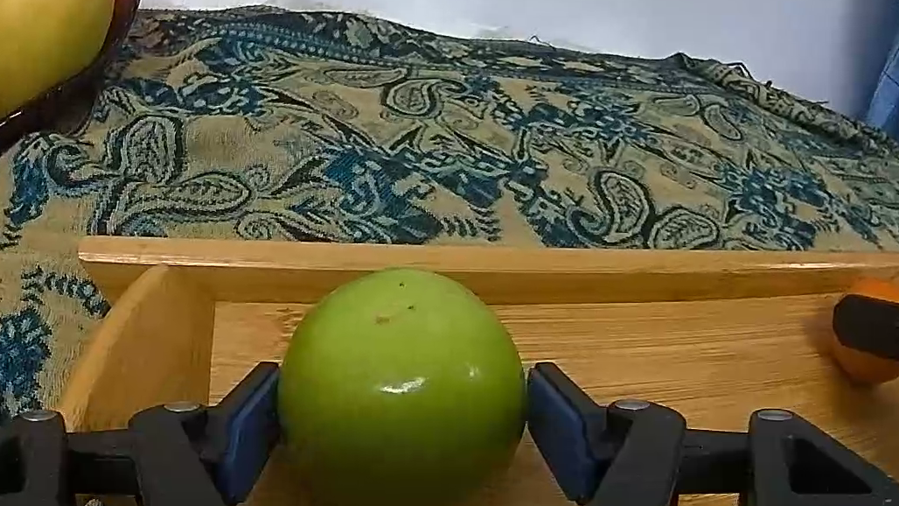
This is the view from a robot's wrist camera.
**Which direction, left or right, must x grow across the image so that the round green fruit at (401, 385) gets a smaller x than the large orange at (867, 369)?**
right

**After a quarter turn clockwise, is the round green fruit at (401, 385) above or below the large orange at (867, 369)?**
above

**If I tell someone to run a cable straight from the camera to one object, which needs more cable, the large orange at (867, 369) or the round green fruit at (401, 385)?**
the large orange

